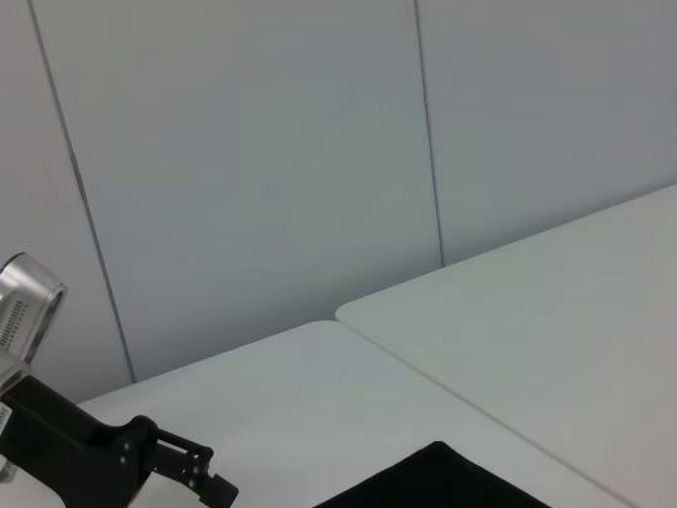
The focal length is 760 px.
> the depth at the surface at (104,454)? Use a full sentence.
From the viewpoint of this photo, the surface at (104,454) is 42.3 cm away.
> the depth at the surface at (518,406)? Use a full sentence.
From the viewpoint of this photo, the surface at (518,406) is 60.8 cm away.
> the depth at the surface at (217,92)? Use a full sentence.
From the viewpoint of this photo, the surface at (217,92) is 75.9 cm away.
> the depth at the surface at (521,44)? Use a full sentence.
From the viewpoint of this photo, the surface at (521,44) is 87.7 cm away.
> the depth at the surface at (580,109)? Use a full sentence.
From the viewpoint of this photo, the surface at (580,109) is 93.8 cm away.
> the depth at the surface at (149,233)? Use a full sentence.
From the viewpoint of this photo, the surface at (149,233) is 77.7 cm away.
